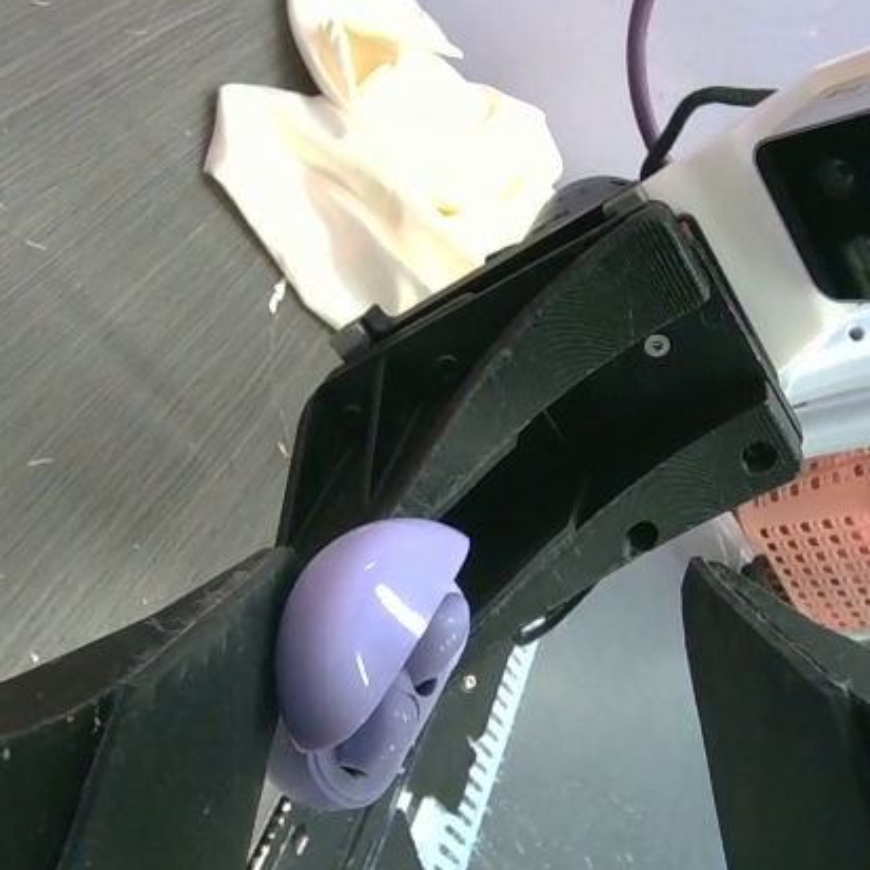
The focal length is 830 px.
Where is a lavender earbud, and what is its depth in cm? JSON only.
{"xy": [376, 626], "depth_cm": 12.6}
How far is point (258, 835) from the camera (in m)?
0.361
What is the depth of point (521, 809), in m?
0.505
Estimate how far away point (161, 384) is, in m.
0.378
